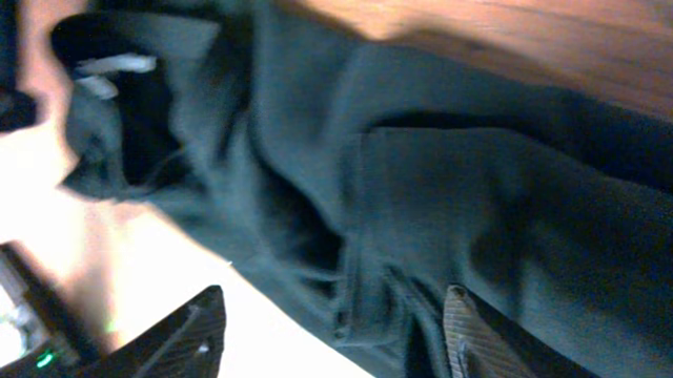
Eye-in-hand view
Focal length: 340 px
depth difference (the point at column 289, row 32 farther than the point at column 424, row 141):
3.8 centimetres
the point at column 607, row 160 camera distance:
10.9 centimetres
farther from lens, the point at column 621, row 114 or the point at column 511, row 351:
the point at column 621, row 114
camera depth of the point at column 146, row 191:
16.4 centimetres
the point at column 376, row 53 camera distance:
12.5 centimetres
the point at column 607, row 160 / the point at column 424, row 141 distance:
5.9 centimetres
